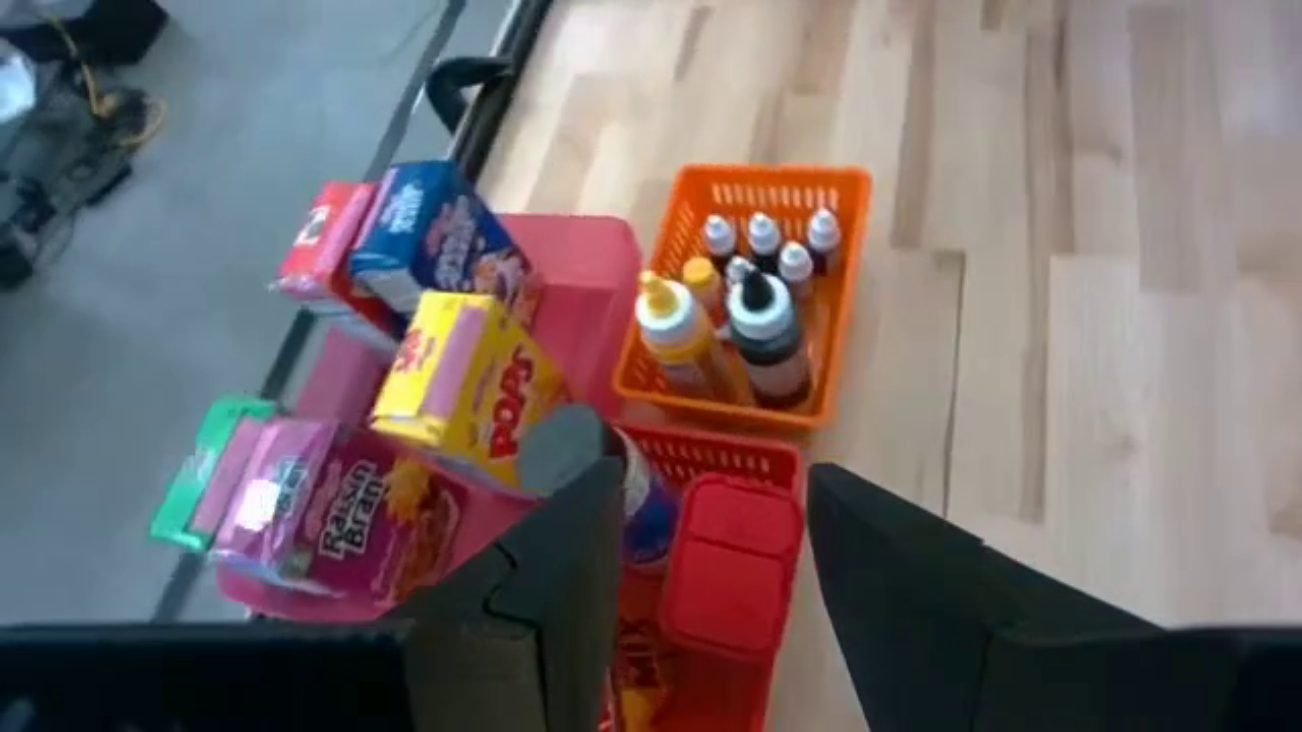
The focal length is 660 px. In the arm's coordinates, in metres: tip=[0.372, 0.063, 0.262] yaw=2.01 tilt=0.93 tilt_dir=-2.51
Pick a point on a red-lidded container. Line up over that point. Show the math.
Red-lidded container: at (725, 600)
Spot straight below the gripper: (808, 678)
Offset right in the picture: about -0.024 m
Offset up in the picture: about 0.017 m
Picture right, in the arm's axes = (cos(yaw), sin(yaw)) = (cos(2.01), sin(2.01)) = (-0.425, 0.905)
Picture up, in the arm's axes = (-sin(yaw), cos(yaw)) = (-0.905, -0.425)
Move = offset right * picture right + offset up * picture up = -0.024 * (-0.425, 0.905) + 0.017 * (-0.905, -0.425) = (-0.005, -0.029) m
New position = tip + move = (0.372, 0.063) + (-0.005, -0.029) = (0.367, 0.034) m
Length of the move = sqrt((-0.005)^2 + (-0.029)^2) = 0.029 m
Lined up to begin with (within 0.02 m)? 0.029 >= 0.02, so no
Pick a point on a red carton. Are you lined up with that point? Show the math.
Red carton: at (314, 281)
Spot straight below the gripper: (808, 678)
Offset right in the picture: about -0.225 m
Offset up in the picture: about 0.180 m
Picture right, in the arm's axes = (cos(yaw), sin(yaw)) = (cos(2.01), sin(2.01)) = (-0.425, 0.905)
Picture up, in the arm's axes = (-sin(yaw), cos(yaw)) = (-0.905, -0.425)
Move = offset right * picture right + offset up * picture up = -0.225 * (-0.425, 0.905) + 0.180 * (-0.905, -0.425) = (-0.067, -0.280) m
New position = tip + move = (0.372, 0.063) + (-0.067, -0.280) = (0.305, -0.217) m
Length of the move = sqrt((-0.067)^2 + (-0.280)^2) = 0.288 m
Lined up (within 0.02 m)? 0.288 >= 0.02, so no
